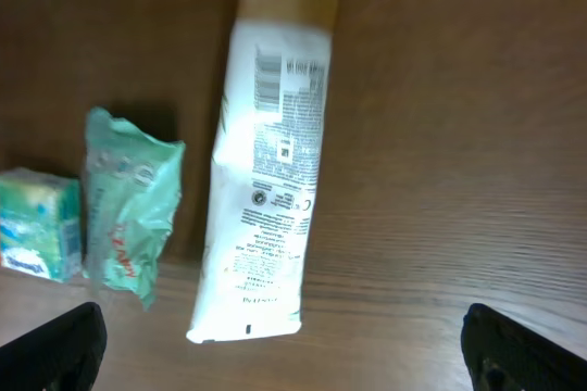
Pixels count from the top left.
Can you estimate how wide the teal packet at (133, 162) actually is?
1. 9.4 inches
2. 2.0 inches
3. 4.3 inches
2

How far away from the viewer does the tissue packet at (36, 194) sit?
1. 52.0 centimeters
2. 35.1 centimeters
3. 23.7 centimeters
3

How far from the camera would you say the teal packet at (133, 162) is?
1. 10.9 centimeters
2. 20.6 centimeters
2

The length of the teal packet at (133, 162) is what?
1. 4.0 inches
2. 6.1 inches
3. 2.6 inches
1

